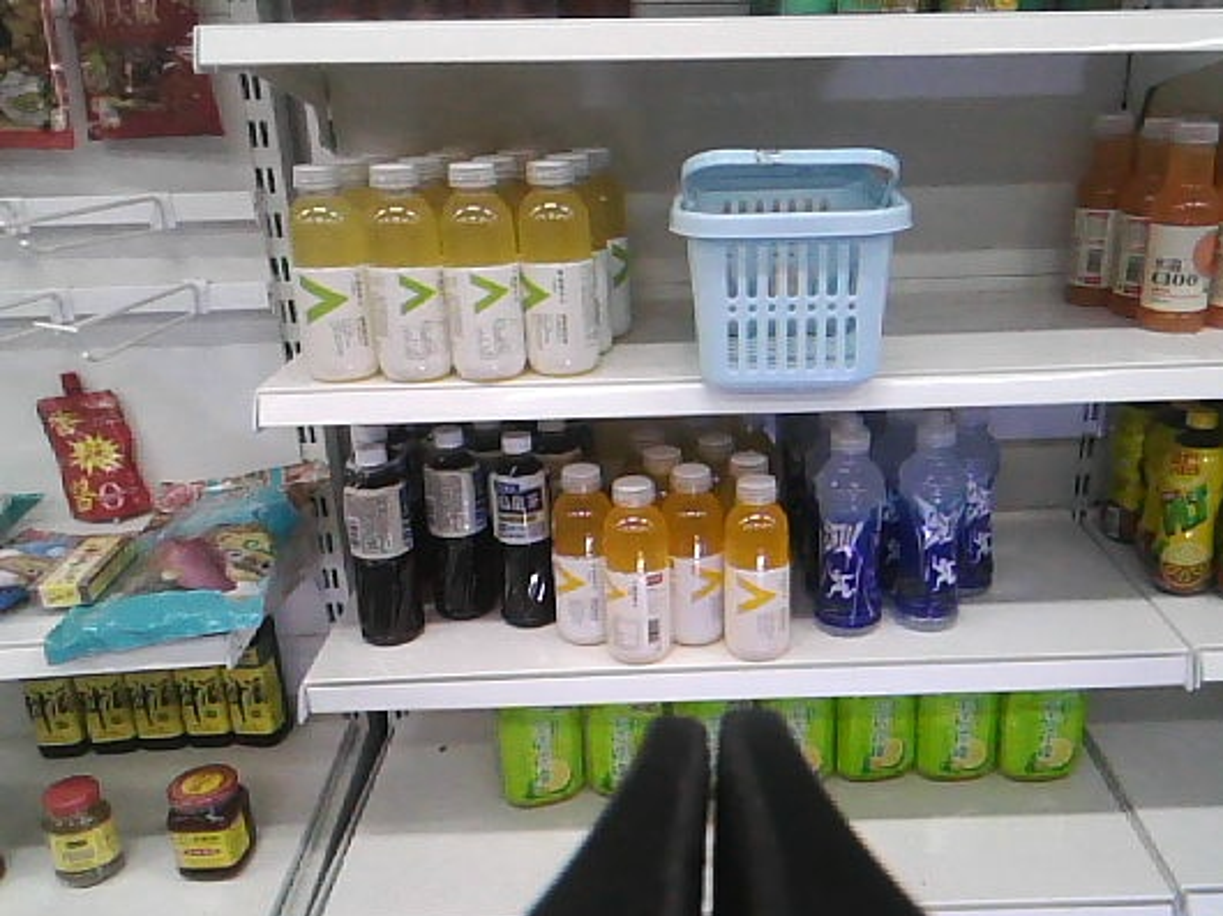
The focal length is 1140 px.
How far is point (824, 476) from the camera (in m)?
1.16
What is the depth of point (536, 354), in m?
1.03
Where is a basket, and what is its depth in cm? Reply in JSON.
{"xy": [788, 229], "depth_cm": 91.0}
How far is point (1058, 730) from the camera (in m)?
1.34
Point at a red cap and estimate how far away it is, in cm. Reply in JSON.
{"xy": [201, 785], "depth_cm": 122.0}
